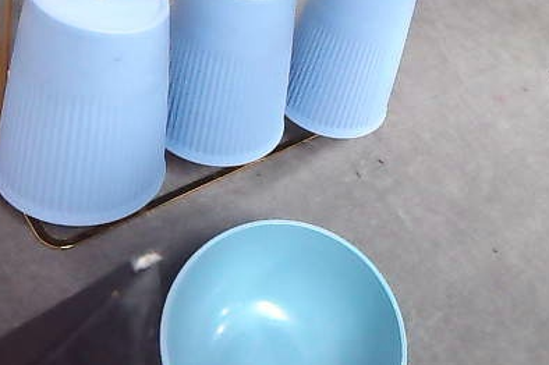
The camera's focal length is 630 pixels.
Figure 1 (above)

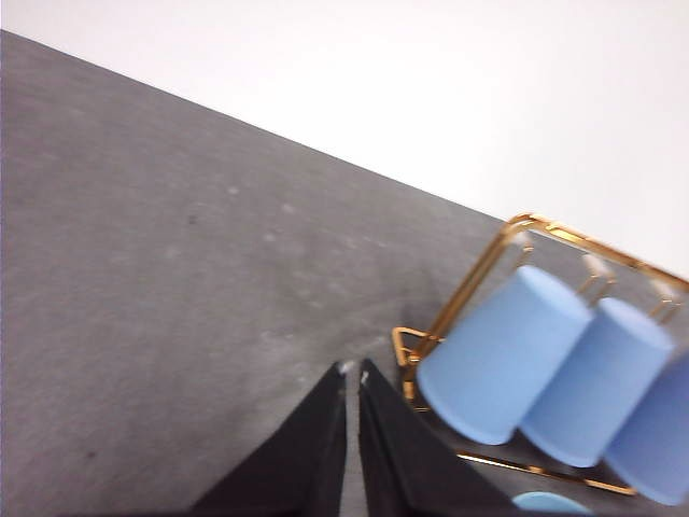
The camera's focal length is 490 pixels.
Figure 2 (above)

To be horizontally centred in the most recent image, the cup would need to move left.
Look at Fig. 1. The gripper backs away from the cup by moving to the right.
